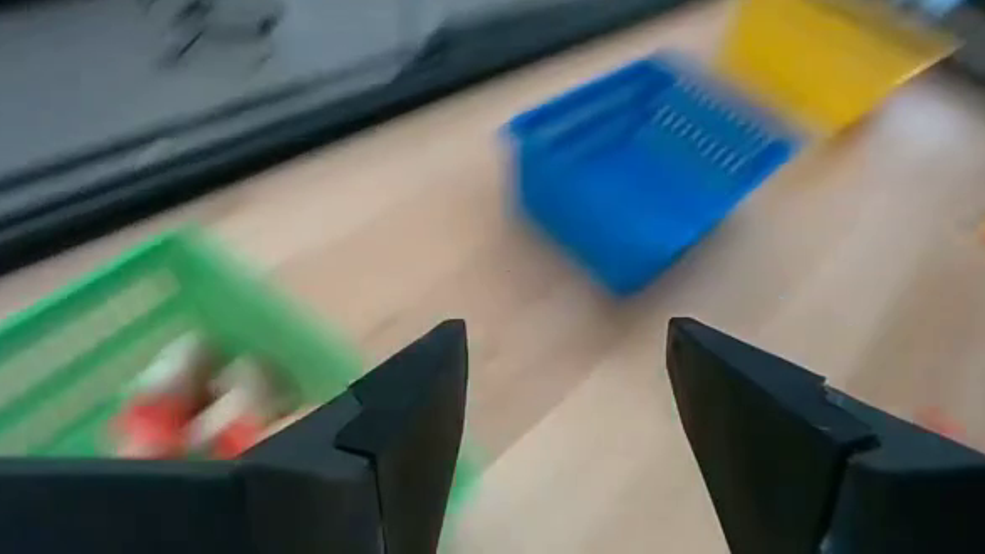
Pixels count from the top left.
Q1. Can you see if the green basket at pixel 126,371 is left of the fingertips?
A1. yes

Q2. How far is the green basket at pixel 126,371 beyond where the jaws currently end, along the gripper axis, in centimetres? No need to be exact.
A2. about 9 cm

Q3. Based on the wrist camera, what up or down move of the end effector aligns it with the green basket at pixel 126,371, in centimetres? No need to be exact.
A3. 6 cm down

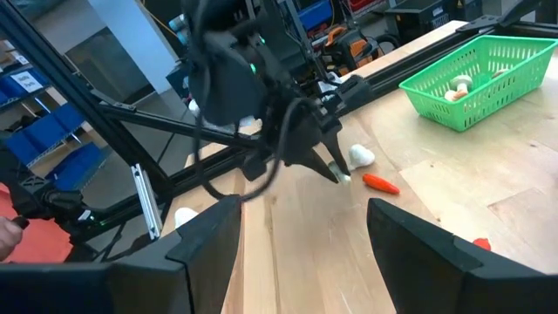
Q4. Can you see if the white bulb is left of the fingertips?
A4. no

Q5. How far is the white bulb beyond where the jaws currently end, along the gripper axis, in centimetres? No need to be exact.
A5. about 28 cm

